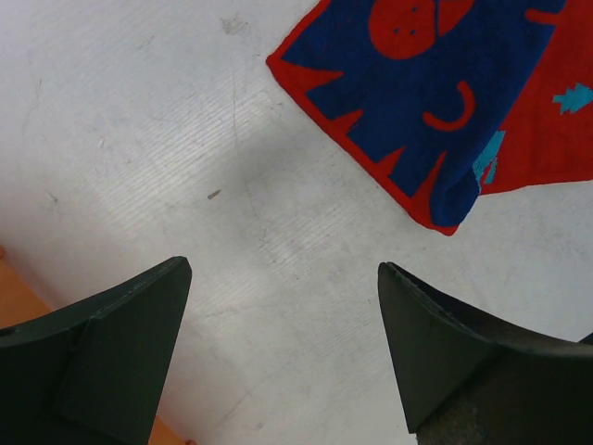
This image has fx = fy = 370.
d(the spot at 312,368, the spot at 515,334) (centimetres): 29.4
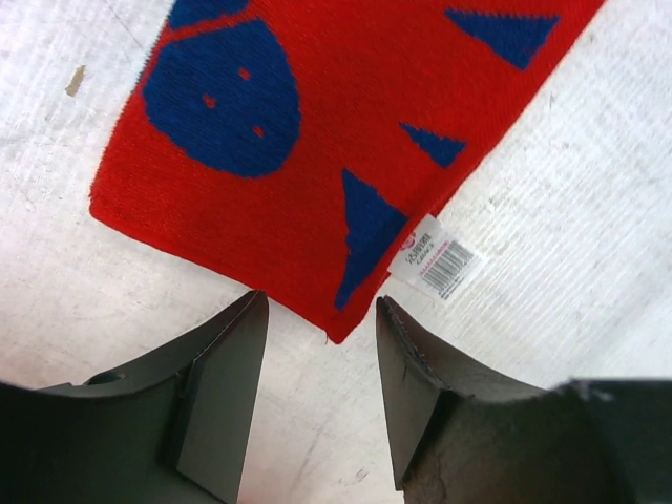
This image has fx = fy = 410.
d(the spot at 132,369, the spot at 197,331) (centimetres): 2.5
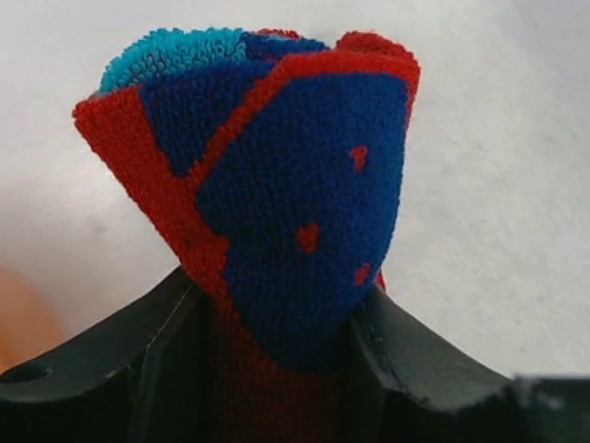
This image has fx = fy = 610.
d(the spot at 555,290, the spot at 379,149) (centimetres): 39.8
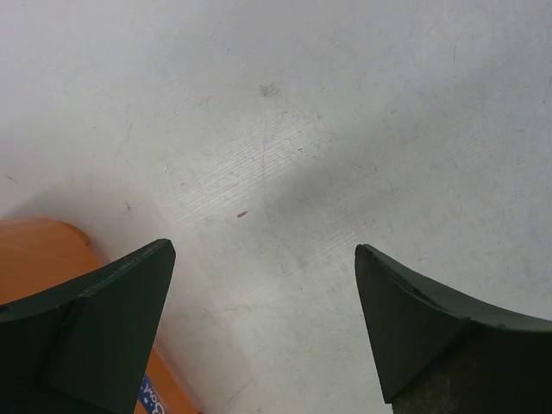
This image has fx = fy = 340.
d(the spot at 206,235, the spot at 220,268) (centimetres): 4.0
